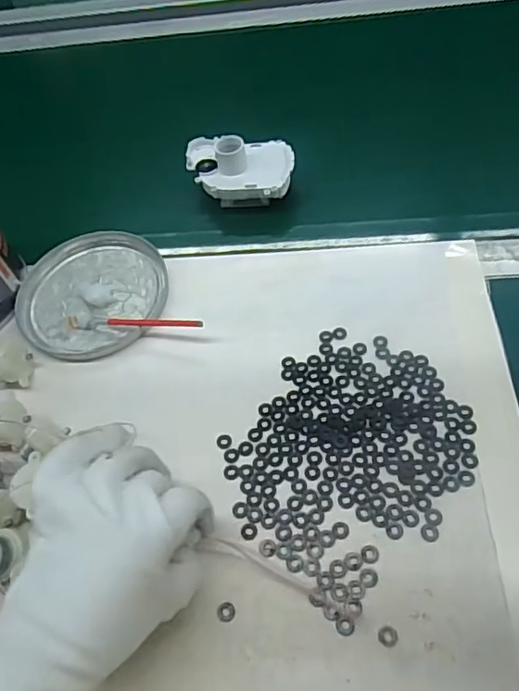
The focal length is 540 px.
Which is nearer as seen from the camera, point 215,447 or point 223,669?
point 223,669

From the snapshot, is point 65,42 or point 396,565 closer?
point 396,565

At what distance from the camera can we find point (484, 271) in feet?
1.423

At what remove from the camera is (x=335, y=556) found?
33.6 cm

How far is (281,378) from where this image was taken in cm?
40.9

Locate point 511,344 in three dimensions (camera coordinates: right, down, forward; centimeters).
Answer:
(18.6, -0.1, 40.1)

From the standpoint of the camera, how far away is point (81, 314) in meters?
0.463

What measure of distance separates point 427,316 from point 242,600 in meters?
0.244

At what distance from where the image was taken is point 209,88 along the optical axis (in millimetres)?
961

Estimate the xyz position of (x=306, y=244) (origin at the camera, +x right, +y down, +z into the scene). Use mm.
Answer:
(41, -89, 480)

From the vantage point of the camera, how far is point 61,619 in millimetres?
254

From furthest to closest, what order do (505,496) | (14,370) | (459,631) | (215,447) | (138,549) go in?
(14,370) → (215,447) → (505,496) → (459,631) → (138,549)

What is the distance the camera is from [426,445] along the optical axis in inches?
14.43

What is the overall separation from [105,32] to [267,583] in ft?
2.637

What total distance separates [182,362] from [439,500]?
21.1 cm

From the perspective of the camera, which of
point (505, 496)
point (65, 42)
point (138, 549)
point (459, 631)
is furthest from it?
point (65, 42)

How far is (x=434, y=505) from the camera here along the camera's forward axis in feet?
1.134

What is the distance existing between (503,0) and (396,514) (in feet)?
2.669

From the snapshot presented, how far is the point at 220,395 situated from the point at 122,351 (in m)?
0.093

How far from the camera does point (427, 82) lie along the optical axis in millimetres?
931

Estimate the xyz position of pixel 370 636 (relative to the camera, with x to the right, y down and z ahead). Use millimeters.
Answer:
(63, 165, 309)

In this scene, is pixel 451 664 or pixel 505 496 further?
pixel 505 496

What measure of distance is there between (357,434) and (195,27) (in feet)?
2.635
